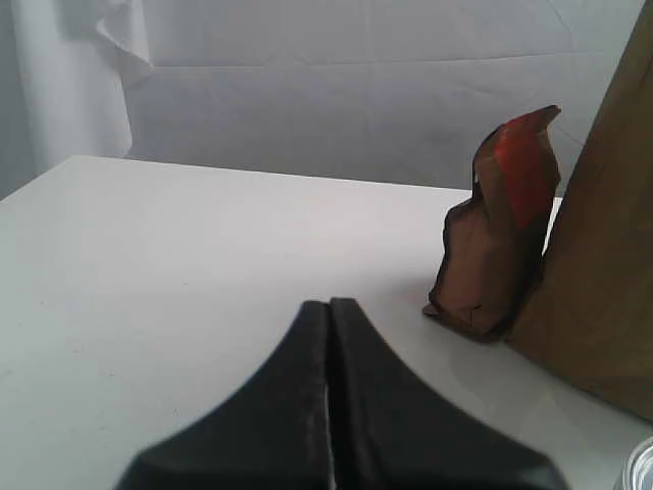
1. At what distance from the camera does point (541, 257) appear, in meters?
~0.379 meters.
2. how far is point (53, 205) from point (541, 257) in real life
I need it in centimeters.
~51.0 centimeters.
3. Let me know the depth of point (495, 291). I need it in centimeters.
~38.0 centimeters.
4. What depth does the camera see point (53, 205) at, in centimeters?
~57.3 centimeters.
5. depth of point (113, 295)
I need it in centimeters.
~43.7 centimeters.
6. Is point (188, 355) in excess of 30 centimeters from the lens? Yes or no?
Yes.
